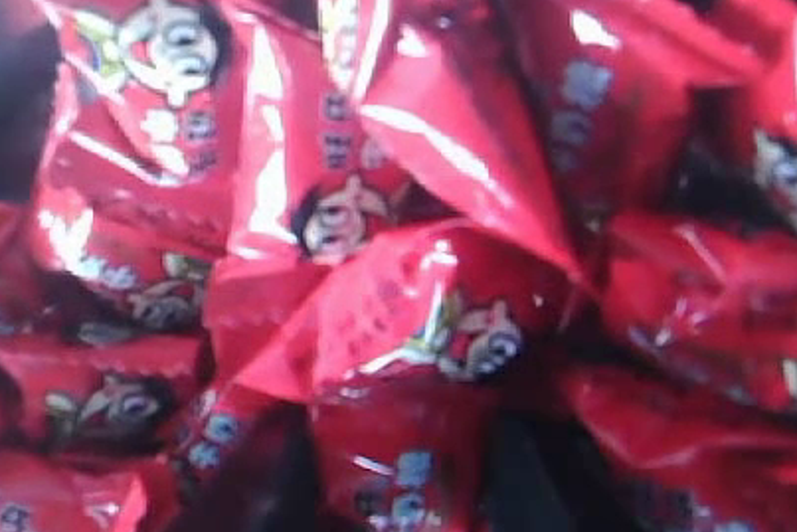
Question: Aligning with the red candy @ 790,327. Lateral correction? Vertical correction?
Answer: Adjust 36 millimeters to the right and 30 millimeters up.

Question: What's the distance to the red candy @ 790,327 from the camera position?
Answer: I'd say 92 millimeters.

